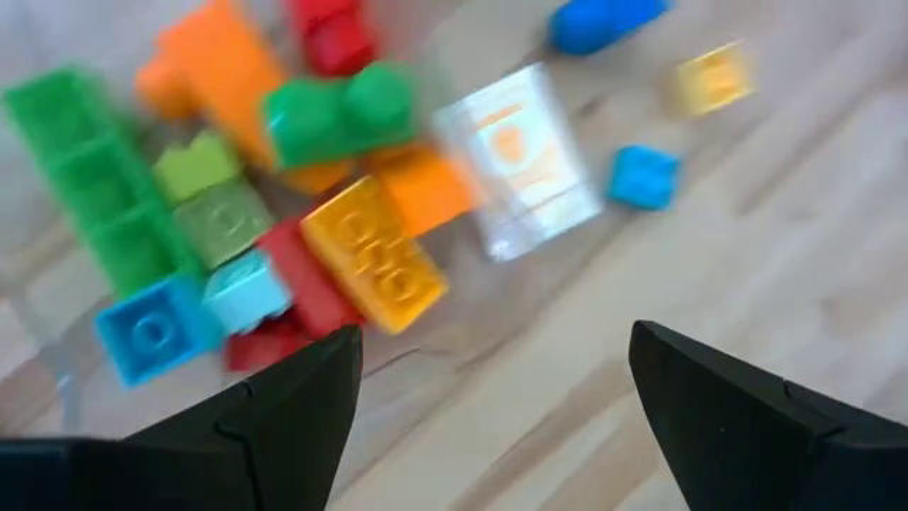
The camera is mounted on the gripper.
[request] Taking the small yellow block at (386, 271) as zero, is the gripper's sideways error toward the camera's right or left?
[reply] right
[request] Starting at the light blue block at (247, 295) in the picture, which horizontal direction leads toward the small yellow block at (386, 271), right or left?
[reply] right
[request] If the items were listed from top to bottom as they appear in the image, would the orange block at (420, 179) come before the small yellow block at (386, 271)?
[reply] yes
[request] After spinning the image a full circle, would the light blue block at (247, 295) lie right or left of centre?
[reply] left
